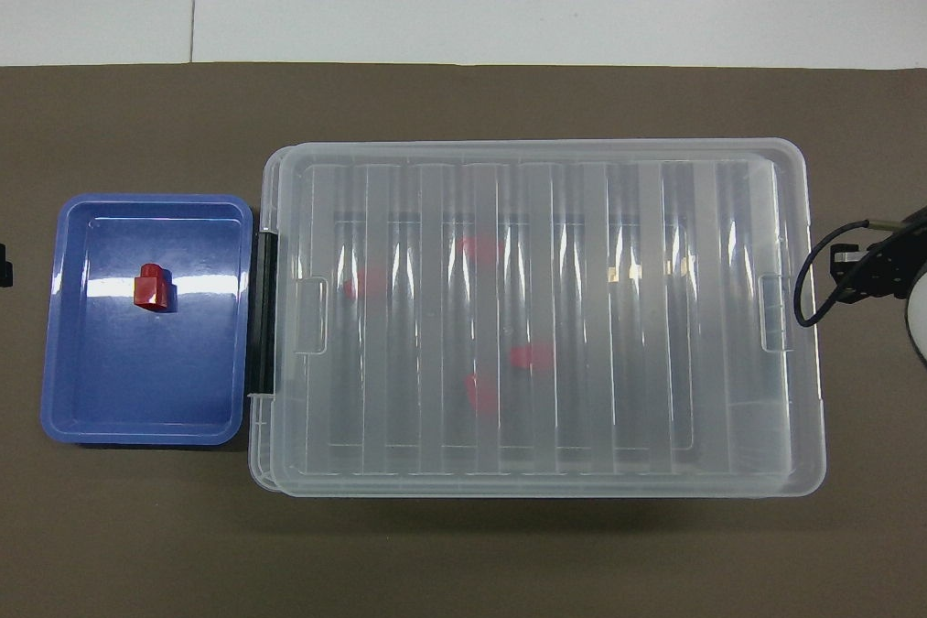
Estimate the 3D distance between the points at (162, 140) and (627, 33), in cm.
68.5
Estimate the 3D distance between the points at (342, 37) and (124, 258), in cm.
44.2
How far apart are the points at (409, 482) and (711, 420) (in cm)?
32.6
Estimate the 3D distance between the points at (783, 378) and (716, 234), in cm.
17.0
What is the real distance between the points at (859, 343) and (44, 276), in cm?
111.4
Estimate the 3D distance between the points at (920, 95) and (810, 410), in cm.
55.7
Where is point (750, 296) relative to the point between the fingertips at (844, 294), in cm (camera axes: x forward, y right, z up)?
3.3, -8.1, 0.0
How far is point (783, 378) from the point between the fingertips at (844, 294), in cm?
10.5
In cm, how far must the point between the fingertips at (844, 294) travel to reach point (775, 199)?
12.5
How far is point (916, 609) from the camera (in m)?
0.814
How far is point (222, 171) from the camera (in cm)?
88.4
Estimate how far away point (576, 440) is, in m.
0.668
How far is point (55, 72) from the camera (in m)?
0.910
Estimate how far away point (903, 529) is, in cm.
82.8
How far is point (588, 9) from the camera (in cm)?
91.5
